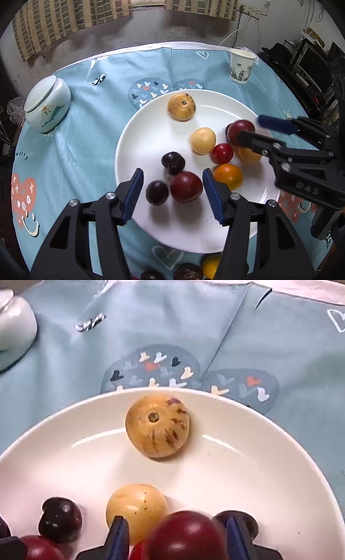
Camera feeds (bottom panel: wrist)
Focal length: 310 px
Say the depth of the pale yellow fruit located at (137, 507).
Maybe 16.5cm.

how far the pale yellow fruit located at (137, 507) from pixel (200, 551)
Looks like 5.9cm.

Please report the distance between the lens and the striped yellow fruit located at (158, 425).
Estimated at 20.6cm.

How do pixel (200, 551) and pixel (113, 462) compare, which is closer to the camera?
That's pixel (200, 551).

In this image, is pixel (24, 386) over 73cm away from the camera? (Y/N)
N

